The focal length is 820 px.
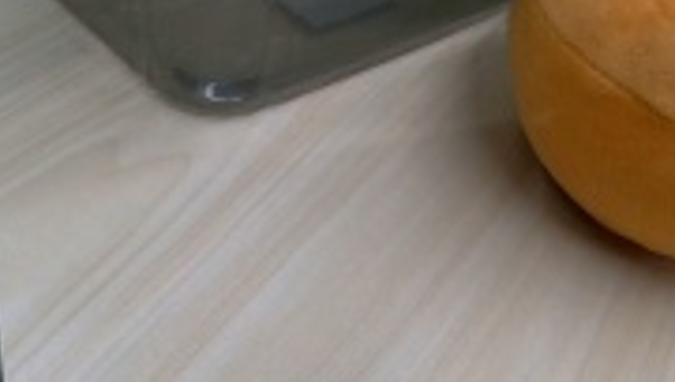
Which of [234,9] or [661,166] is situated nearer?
[661,166]

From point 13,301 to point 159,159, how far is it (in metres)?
0.07

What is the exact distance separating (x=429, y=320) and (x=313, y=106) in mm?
94

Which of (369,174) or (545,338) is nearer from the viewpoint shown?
(545,338)

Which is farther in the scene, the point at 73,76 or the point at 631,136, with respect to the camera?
the point at 73,76

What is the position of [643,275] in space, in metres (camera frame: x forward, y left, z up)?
(0.248, -0.092, -0.026)

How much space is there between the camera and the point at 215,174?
0.814 ft

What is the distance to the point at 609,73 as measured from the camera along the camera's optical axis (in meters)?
0.21

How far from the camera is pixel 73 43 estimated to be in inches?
11.20

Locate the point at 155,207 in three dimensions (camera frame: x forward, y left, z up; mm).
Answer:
(233, 53, -5)

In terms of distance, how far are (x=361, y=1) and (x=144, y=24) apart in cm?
7.2

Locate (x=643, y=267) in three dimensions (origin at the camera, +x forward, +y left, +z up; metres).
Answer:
(0.249, -0.092, -0.023)

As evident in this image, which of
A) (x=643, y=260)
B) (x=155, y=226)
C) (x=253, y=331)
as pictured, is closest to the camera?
(x=253, y=331)

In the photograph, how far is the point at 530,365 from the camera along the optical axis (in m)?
0.21

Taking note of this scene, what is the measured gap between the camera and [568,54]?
0.718 feet

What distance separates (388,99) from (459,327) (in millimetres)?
100

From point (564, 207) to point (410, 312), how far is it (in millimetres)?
73

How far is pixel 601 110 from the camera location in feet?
0.70

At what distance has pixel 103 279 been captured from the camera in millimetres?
211

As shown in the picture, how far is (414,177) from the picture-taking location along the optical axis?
0.26 meters

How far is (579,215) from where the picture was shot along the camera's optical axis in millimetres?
262

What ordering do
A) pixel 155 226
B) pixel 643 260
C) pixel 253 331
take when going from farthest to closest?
pixel 643 260
pixel 155 226
pixel 253 331

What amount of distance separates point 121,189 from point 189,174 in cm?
2.1
